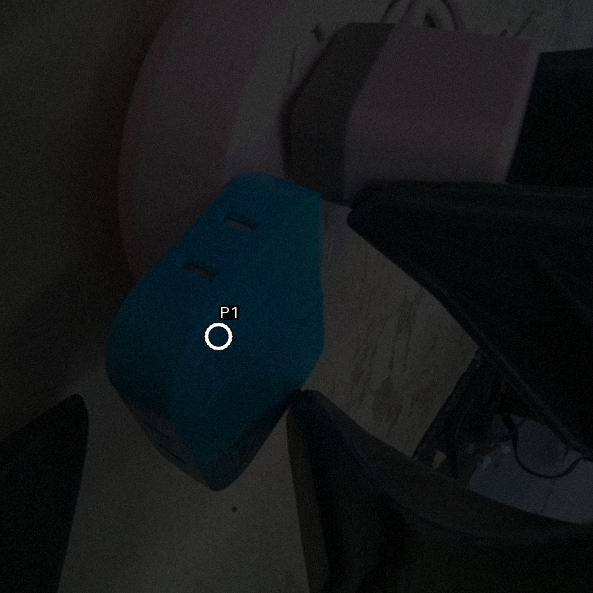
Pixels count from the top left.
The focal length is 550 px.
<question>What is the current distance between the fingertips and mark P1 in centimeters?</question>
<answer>5.8</answer>
